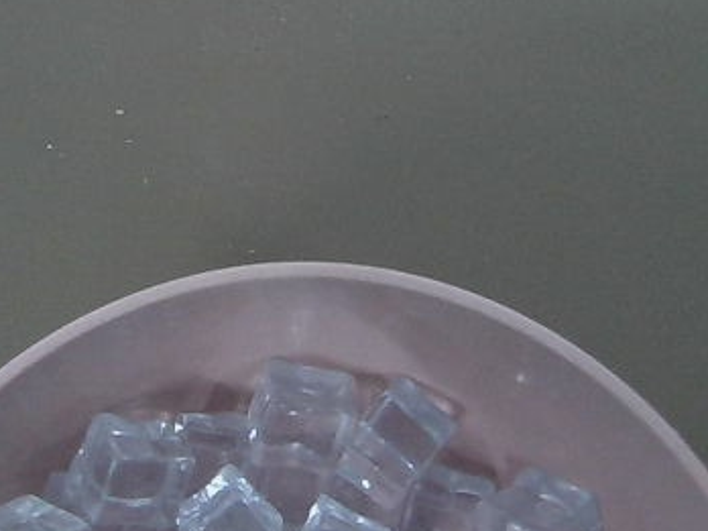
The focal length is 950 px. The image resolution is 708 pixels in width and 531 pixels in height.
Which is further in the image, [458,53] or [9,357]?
[458,53]

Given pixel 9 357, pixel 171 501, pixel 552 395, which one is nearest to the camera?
pixel 552 395

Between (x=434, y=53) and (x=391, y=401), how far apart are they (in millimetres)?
123

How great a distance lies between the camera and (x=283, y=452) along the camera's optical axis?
25.2 cm

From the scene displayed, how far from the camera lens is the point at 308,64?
30.9 cm

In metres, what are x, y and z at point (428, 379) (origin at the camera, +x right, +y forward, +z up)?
(0.018, 0.243, -0.028)

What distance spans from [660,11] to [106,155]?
7.49 inches

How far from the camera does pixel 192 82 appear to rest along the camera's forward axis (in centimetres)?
30.5

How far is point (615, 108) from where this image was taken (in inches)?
12.37

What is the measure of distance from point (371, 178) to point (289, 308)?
9.9cm

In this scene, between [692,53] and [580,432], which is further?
[692,53]

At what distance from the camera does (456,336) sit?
0.718 feet

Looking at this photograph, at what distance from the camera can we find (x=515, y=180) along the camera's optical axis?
30.9cm

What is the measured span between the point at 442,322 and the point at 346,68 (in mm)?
125

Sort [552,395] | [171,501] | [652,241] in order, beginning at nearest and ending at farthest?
[552,395], [171,501], [652,241]

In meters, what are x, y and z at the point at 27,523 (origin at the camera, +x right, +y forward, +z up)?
(-0.077, 0.225, -0.061)

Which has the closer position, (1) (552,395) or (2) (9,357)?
(1) (552,395)

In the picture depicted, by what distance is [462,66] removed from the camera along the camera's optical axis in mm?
312

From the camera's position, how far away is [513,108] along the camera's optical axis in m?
0.312

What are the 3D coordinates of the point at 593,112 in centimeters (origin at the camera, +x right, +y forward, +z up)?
(7.8, 31.4, 5.0)

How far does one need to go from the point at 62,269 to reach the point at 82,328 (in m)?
0.104

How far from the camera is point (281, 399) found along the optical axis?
0.252 meters

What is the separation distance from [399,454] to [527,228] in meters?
0.093
